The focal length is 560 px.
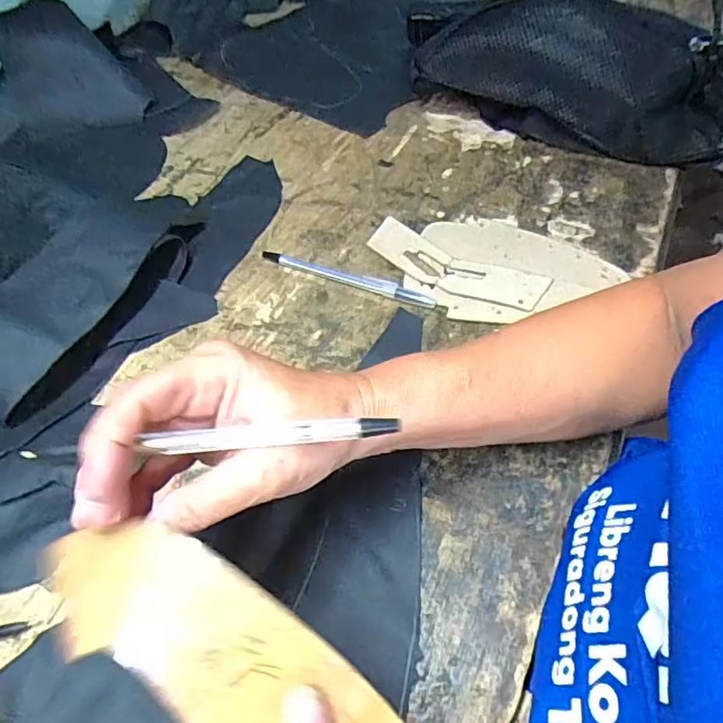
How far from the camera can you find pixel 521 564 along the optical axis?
12.22 inches

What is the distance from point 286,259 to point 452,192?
16.0 cm

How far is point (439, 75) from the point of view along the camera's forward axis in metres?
0.51

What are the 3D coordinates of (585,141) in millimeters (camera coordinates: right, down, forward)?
(201, -197, 506)

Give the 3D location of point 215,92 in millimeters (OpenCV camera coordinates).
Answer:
(-158, -291, 610)

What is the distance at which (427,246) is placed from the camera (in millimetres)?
451

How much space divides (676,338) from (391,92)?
43.0 cm

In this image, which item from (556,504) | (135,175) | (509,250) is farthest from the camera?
(135,175)

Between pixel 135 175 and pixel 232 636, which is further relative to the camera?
pixel 135 175

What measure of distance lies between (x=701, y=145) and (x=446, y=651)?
1.522 ft

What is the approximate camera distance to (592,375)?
0.925ft

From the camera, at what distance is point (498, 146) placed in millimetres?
526

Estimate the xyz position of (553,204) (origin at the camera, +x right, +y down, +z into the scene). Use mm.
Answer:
(162, -132, 476)

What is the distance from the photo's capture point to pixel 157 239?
420 mm

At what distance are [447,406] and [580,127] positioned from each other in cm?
36.2

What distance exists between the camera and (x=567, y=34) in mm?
473

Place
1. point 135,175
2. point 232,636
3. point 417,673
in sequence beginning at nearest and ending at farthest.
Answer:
point 232,636 → point 417,673 → point 135,175

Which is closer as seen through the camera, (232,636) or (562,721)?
(232,636)

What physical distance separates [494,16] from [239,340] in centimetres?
35.1

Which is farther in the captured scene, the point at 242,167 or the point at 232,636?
the point at 242,167

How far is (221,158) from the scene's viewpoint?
53.9cm

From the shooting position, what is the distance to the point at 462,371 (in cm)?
27.0

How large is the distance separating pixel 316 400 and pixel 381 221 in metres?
0.28
